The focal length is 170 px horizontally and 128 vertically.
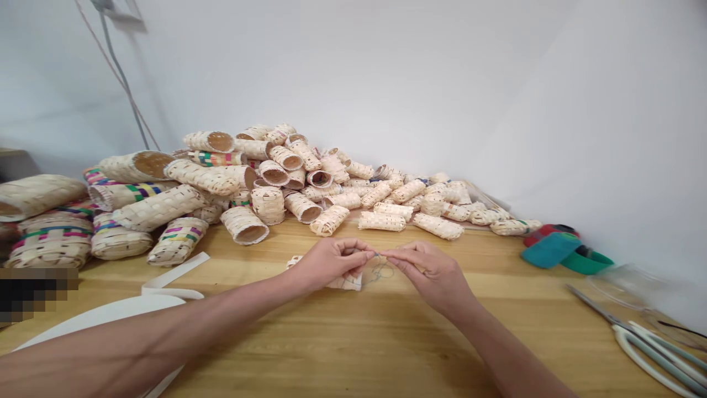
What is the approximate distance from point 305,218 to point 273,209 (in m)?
0.10

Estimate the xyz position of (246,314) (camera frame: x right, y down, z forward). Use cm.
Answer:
(-10.2, 14.7, 16.9)

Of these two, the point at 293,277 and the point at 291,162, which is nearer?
the point at 293,277

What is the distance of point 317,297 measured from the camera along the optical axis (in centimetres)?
26.0

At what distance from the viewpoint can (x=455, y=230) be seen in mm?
412

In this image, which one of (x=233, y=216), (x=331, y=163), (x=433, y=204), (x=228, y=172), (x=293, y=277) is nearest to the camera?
(x=293, y=277)

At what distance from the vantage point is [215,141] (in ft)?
1.44

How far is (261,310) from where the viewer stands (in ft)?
0.57

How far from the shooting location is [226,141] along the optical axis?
419mm

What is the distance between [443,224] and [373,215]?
6.99 inches

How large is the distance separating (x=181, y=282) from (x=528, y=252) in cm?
66.5

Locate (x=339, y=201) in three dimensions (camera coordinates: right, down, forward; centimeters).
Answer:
(-3.2, 0.5, 48.3)

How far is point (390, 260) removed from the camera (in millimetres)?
244

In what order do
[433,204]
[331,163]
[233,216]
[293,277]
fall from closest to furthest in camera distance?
1. [293,277]
2. [233,216]
3. [433,204]
4. [331,163]

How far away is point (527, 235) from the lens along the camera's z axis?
1.595ft

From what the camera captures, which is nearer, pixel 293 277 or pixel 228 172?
pixel 293 277

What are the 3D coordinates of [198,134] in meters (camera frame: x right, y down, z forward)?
(-0.336, -0.190, 0.384)

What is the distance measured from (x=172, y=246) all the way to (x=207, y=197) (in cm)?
17.6

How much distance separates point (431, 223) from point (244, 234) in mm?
434

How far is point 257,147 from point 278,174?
4.12 inches

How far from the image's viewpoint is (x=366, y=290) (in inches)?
11.09

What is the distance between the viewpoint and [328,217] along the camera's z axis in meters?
0.40
